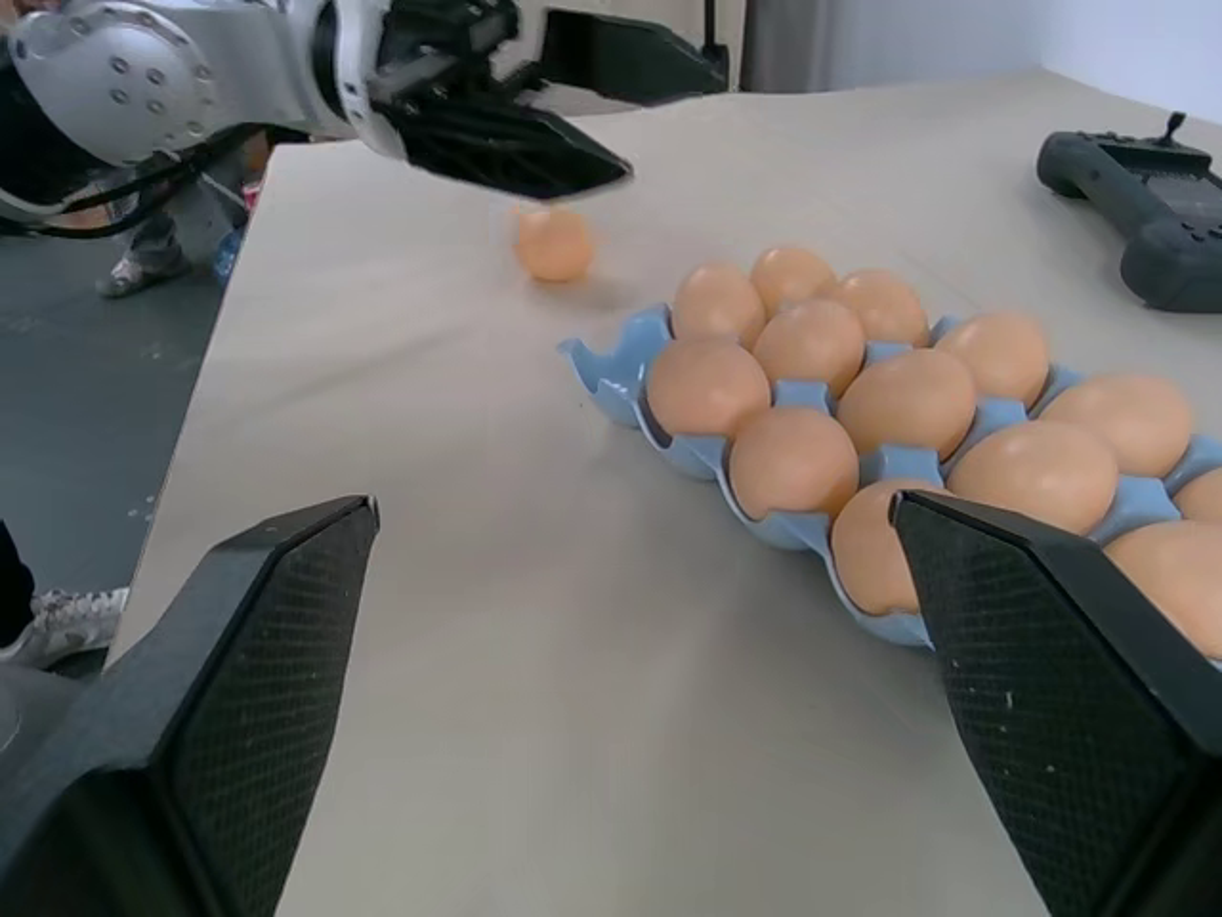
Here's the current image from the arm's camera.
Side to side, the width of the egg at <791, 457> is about 4 centimetres.
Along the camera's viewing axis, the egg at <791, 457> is 24 centimetres out.
